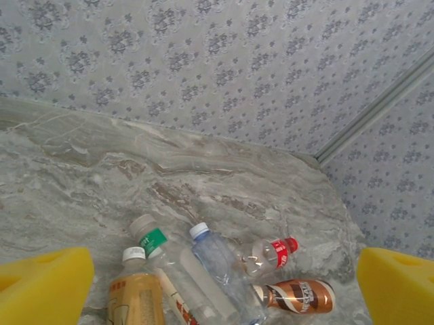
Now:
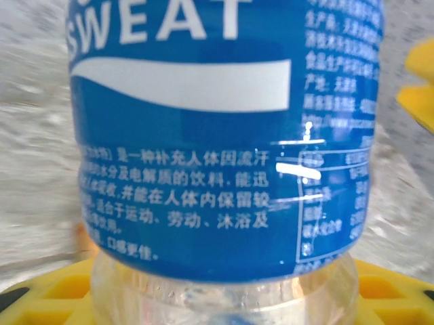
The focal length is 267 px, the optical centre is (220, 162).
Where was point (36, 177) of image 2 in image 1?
[75, 229]
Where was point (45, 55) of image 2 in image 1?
[95, 124]
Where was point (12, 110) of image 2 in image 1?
[63, 166]
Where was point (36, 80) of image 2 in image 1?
[86, 143]
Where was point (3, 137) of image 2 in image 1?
[52, 188]
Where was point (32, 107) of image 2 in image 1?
[80, 165]
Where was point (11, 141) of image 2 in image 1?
[59, 192]
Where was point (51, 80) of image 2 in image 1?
[98, 145]
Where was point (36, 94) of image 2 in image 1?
[85, 155]
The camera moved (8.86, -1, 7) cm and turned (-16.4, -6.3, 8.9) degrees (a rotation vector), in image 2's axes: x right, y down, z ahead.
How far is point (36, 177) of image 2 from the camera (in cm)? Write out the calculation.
Match in image 1: (75, 229)
Lens distortion: small
With the camera's turn undone = (75, 229) rotated by (16.4, 6.3, -8.9) degrees = (121, 168)
Shift in x = 121 - 36 = 85 px
Pixels from centre = 121 - 220 = -99 px
Depth = (focal length * move right - pixels from centre * move ahead) / shift = (267 * 8.86 - (-99) * 7) / 85 = (2365.62 - (-693)) / 85 = 3058.62 / 85 = 36.0 cm
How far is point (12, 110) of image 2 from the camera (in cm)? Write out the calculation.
Match in image 1: (63, 166)
Lens distortion: small
With the camera's turn undone = (63, 166) rotated by (16.4, 6.3, -8.9) degrees = (94, 112)
Shift in x = 94 - 12 = 82 px
Pixels from centre = 94 - 220 = -126 px
Depth = (focal length * move right - pixels from centre * move ahead) / shift = (267 * 8.86 - (-126) * 7) / 82 = (2365.62 - (-882)) / 82 = 3247.62 / 82 = 39.6 cm
